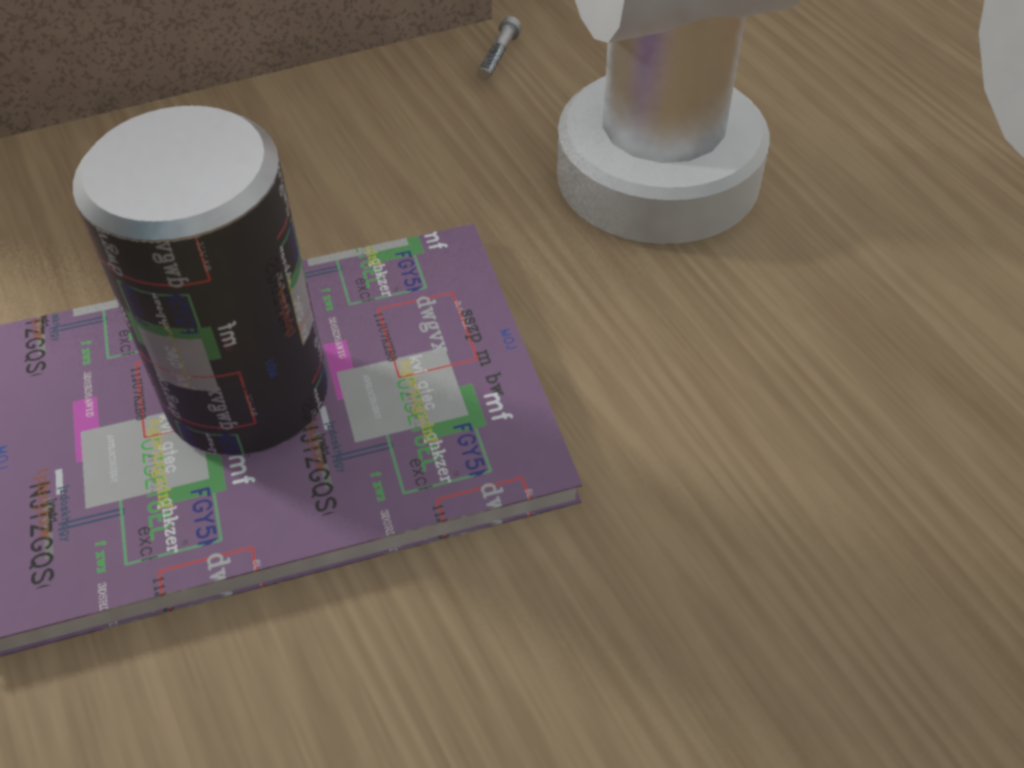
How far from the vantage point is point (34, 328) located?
0.471 metres

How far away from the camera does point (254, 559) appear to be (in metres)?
0.397

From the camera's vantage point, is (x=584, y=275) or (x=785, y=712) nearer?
(x=785, y=712)

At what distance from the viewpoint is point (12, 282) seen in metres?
0.507

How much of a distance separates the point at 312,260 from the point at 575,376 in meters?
0.133

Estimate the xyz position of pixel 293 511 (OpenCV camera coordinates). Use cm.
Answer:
(-8.2, 4.8, 41.0)

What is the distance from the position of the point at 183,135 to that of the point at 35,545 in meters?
0.163

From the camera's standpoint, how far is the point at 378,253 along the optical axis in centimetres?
49.8

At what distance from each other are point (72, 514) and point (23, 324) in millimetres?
108

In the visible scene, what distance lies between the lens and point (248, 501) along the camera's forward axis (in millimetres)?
413

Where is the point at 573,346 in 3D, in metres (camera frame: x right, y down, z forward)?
(0.027, -0.016, 0.478)

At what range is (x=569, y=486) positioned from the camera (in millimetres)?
416

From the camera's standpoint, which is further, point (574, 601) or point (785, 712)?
point (574, 601)

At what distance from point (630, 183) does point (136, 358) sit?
230 millimetres

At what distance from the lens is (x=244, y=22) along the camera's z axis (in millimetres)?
582

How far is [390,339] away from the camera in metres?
0.464

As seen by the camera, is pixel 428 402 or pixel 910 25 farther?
pixel 910 25
